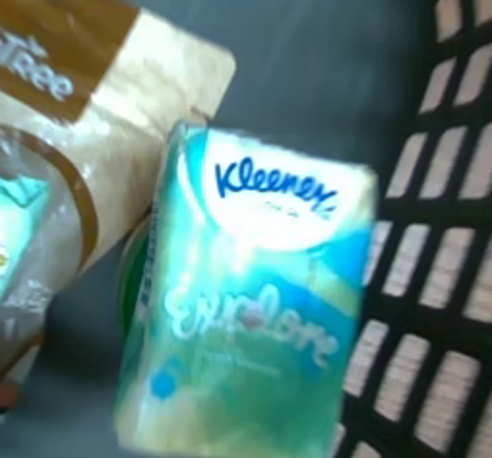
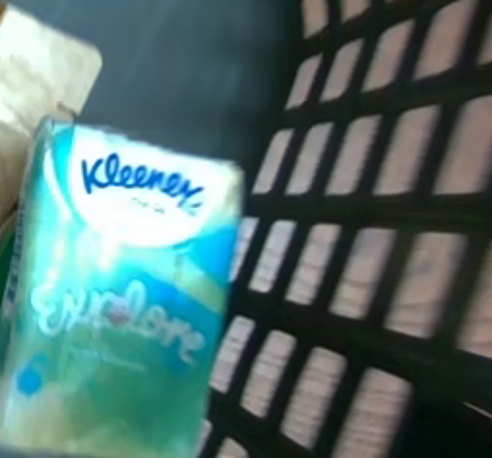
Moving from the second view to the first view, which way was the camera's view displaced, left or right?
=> Left
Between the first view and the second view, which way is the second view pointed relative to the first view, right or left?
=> Right
